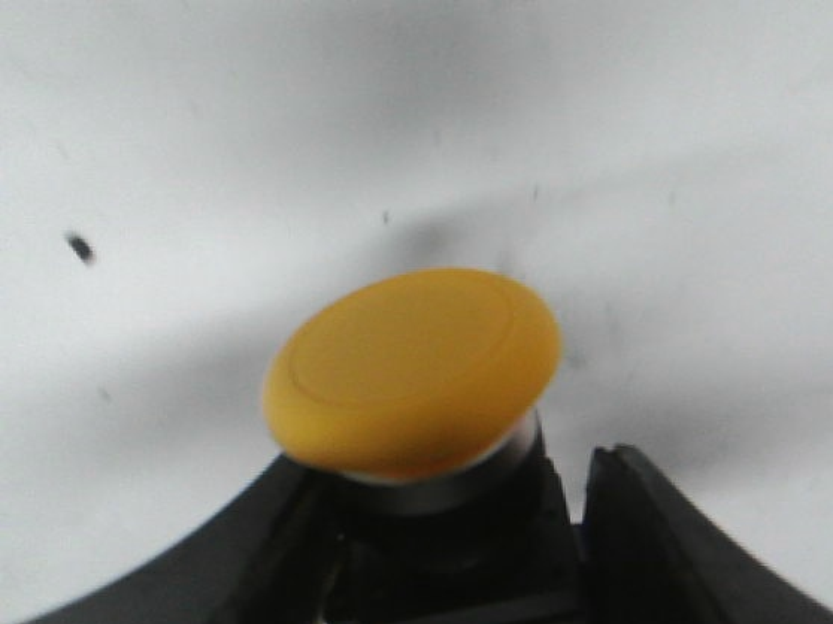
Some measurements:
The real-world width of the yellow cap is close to 4.3 cm.
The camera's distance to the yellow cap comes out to 10.0 cm.
